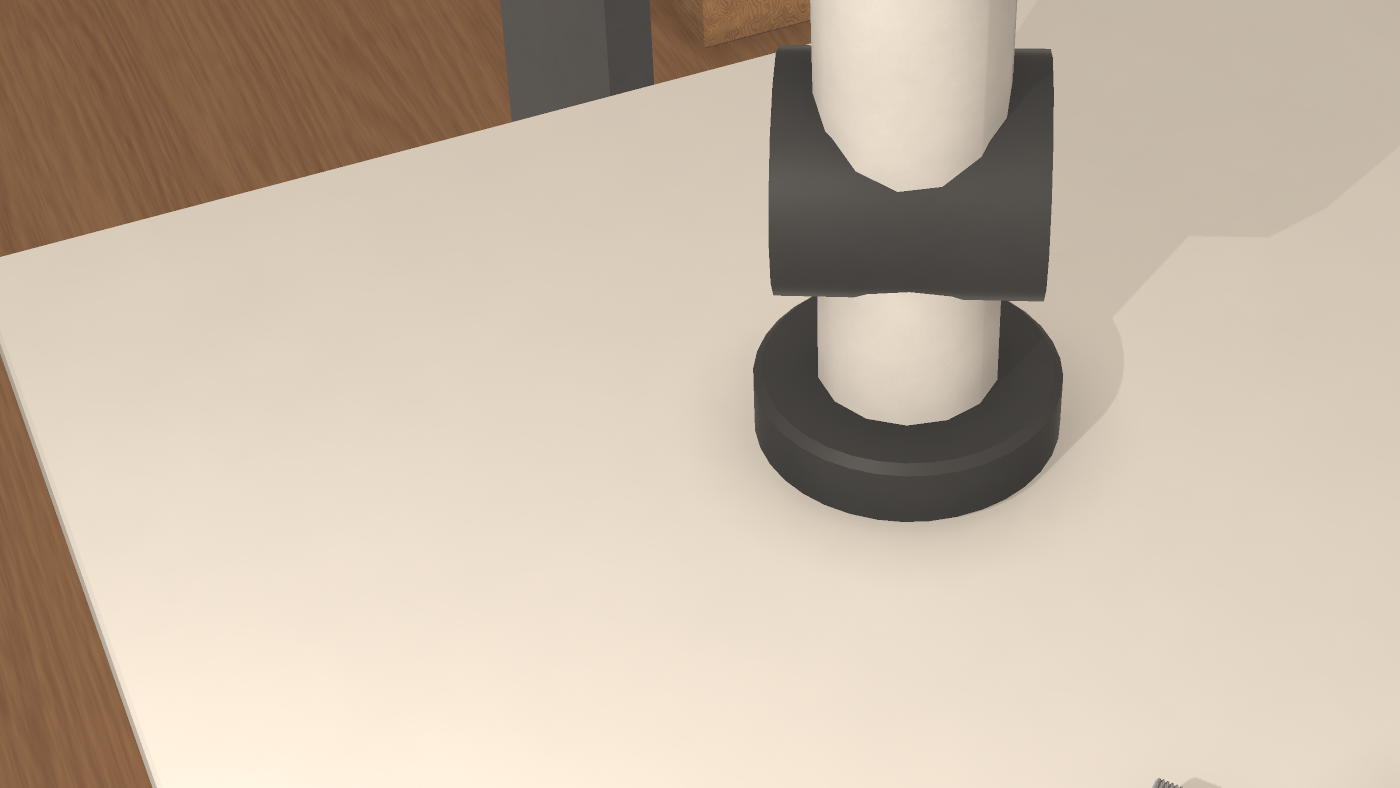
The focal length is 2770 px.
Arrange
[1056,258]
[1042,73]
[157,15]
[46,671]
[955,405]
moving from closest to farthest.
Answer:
1. [1042,73]
2. [955,405]
3. [1056,258]
4. [46,671]
5. [157,15]

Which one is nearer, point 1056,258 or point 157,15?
point 1056,258

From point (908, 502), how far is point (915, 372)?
58 mm

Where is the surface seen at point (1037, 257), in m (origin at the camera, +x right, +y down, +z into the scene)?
(0.139, -0.056, 1.137)

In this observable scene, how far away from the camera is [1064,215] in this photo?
4.550 ft

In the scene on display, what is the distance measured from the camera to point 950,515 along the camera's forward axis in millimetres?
1217

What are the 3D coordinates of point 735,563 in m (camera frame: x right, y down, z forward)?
(0.015, 0.074, 1.206)

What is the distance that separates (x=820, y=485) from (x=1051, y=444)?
4.23 inches

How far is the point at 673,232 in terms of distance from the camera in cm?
138.7

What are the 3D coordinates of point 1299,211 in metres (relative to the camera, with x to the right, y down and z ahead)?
(0.299, -0.091, 1.383)

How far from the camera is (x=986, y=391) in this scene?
1.231m

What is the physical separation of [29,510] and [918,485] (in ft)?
4.618

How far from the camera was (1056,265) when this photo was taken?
53.41 inches

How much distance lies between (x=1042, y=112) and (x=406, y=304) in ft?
1.204

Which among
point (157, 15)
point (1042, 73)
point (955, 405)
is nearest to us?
point (1042, 73)

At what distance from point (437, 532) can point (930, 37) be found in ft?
1.086

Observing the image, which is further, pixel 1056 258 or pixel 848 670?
pixel 1056 258

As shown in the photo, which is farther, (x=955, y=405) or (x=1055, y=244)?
(x=1055, y=244)

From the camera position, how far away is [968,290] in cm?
116.1

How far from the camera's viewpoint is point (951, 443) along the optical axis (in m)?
1.208

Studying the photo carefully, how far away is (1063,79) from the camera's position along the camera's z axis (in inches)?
58.16

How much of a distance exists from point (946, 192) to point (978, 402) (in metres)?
0.134

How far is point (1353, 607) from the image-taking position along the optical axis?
1173mm
